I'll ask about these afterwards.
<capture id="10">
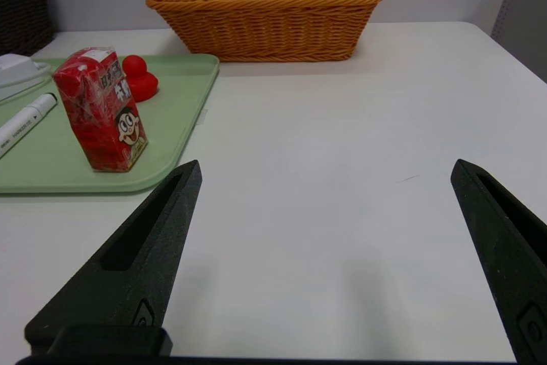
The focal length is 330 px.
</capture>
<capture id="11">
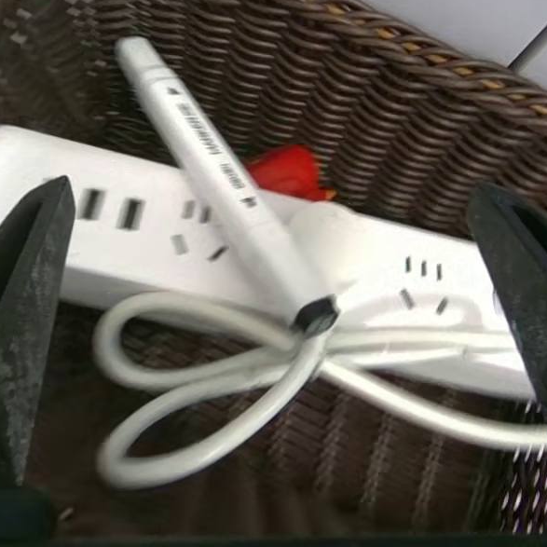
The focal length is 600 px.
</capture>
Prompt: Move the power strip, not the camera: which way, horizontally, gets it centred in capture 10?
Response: right

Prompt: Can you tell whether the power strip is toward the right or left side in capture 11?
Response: right

